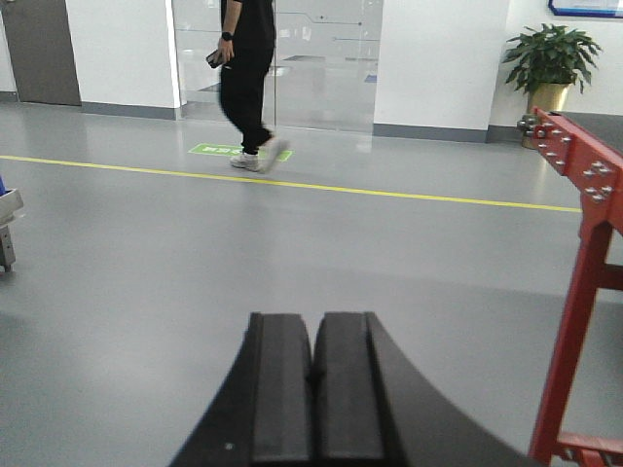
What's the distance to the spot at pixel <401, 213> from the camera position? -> 258.2 centimeters
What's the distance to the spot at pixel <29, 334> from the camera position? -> 156.3 centimeters
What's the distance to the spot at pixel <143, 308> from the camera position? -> 170.2 centimeters
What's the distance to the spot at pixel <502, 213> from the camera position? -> 262.4 centimeters
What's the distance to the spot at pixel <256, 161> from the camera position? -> 313.5 centimeters
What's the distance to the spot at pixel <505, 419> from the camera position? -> 129.6 centimeters
